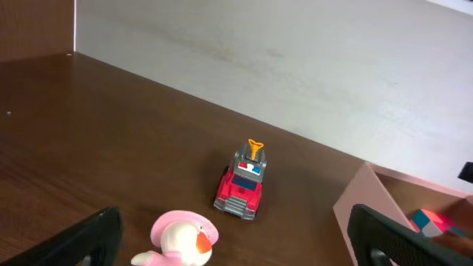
<question>Sweeping the multicoloured puzzle cube @ x=431, y=224 farther from the toy: fingers go on which side of the multicoloured puzzle cube @ x=431, y=224, right or left, in the camera view?</question>
<answer>Left.</answer>
<question>Seen from the wrist camera, should the robot steer its gripper right or left to approach the multicoloured puzzle cube @ x=431, y=224?</question>
<answer>Right.</answer>
